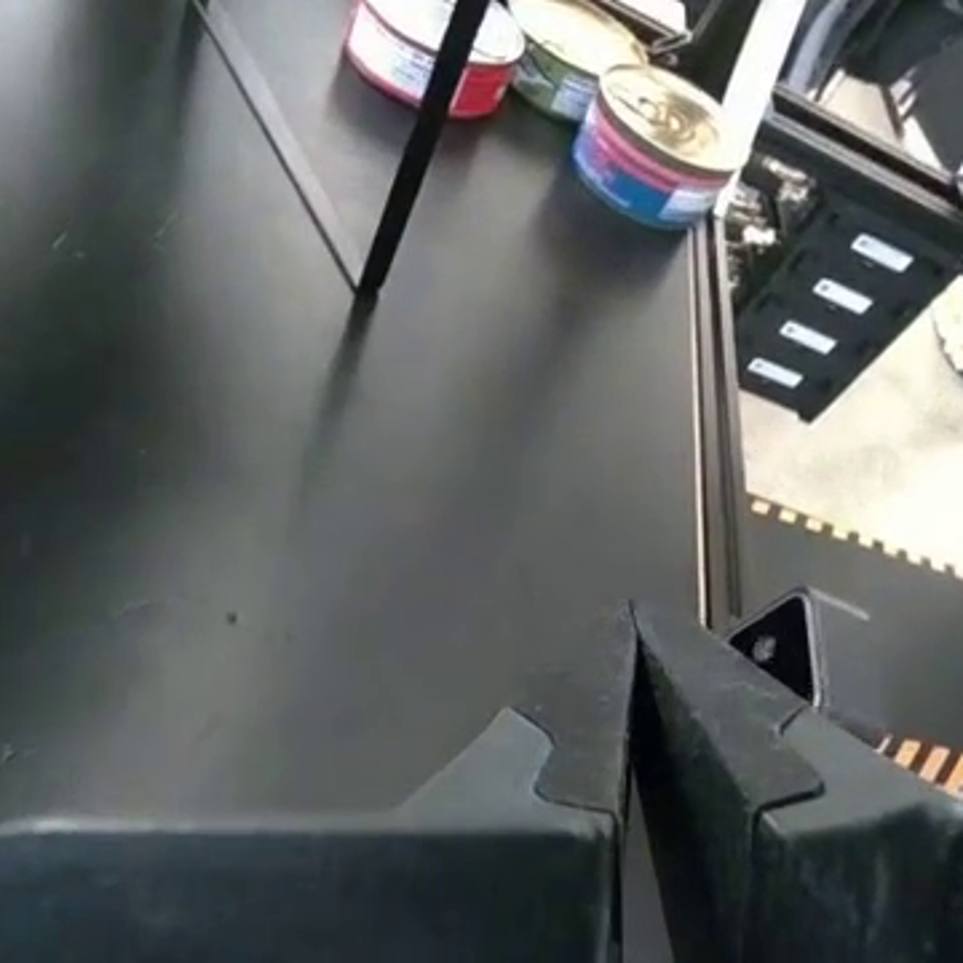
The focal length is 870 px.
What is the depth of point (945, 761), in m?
1.459
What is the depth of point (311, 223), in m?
0.345
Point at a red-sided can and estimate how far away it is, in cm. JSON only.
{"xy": [405, 54], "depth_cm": 40.5}
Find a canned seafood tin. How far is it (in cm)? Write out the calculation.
Location: (654, 148)
Endpoints: (588, 108), (723, 189)
Size in pixels = sqrt((723 - 588)^2 + (189 - 108)^2) = 157 px
Actual size: about 7.9 cm
Distance = focal length * actual size / size in pixels = 870 * 7.9 / 157 = 43.8 cm
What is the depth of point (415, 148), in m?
0.285
